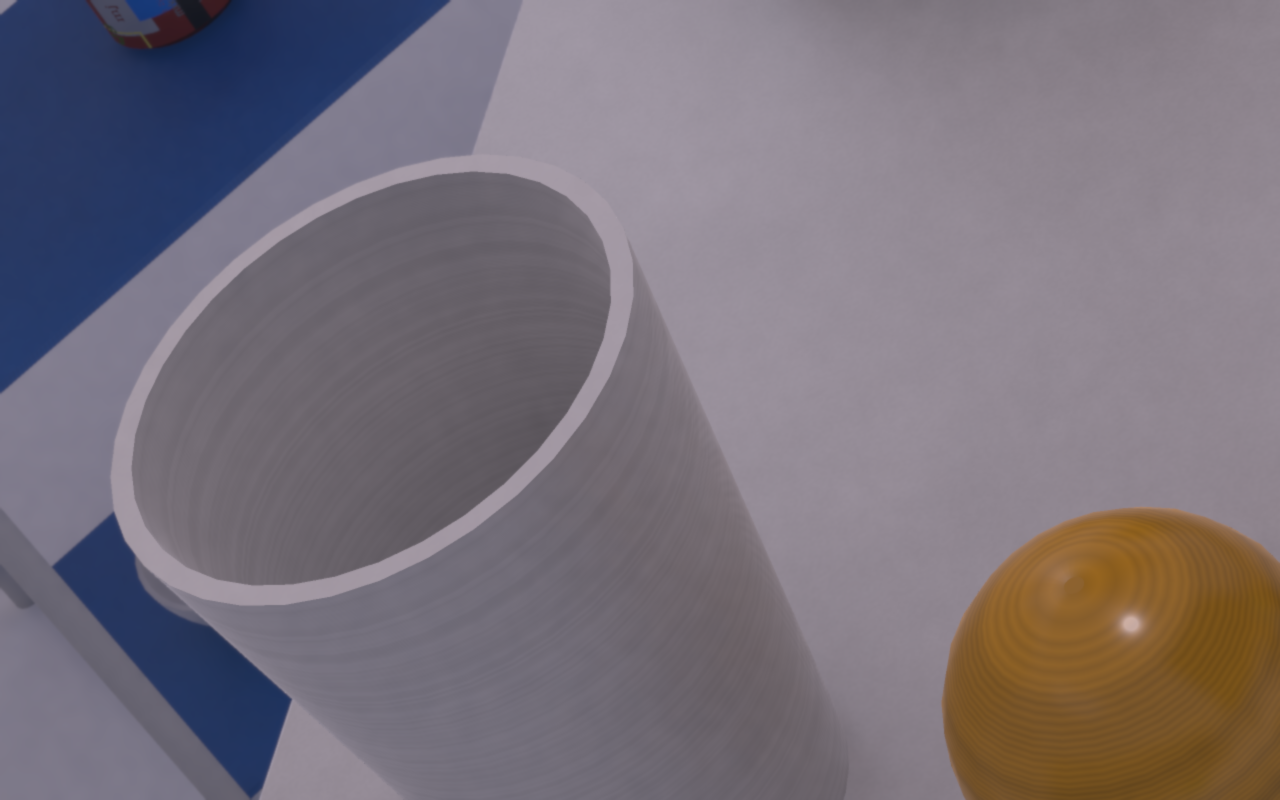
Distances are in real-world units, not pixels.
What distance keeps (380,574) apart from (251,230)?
182.4 cm

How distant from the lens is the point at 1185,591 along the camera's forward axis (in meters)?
0.440

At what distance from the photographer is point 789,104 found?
60.8 centimetres

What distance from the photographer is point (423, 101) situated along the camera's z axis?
224.9 cm

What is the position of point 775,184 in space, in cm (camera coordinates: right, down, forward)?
(2.2, -3.5, 59.6)

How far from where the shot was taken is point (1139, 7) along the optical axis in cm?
58.6

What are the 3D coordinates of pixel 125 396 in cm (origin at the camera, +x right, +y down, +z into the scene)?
(-30.4, -0.2, 218.3)

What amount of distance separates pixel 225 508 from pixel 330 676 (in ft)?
0.134

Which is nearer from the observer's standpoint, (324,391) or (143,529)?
(143,529)

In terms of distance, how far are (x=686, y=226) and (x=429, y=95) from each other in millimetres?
1664

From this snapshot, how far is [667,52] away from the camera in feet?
2.073

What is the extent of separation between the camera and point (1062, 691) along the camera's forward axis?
43.9 cm

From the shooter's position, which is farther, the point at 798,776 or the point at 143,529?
the point at 798,776

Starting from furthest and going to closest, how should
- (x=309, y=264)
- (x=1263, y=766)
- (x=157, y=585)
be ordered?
(x=157, y=585), (x=309, y=264), (x=1263, y=766)

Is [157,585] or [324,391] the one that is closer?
[324,391]

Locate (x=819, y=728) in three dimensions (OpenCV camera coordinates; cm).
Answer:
(2.4, 4.4, 49.7)

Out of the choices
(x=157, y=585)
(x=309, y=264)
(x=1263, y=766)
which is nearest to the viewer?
(x=1263, y=766)

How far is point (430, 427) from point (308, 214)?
1.45 inches

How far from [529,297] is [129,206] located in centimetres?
131.0

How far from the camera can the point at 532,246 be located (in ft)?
1.568

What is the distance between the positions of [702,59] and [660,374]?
0.185m

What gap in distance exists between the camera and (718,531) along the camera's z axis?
46.5 centimetres

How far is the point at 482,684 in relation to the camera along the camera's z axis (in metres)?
0.447
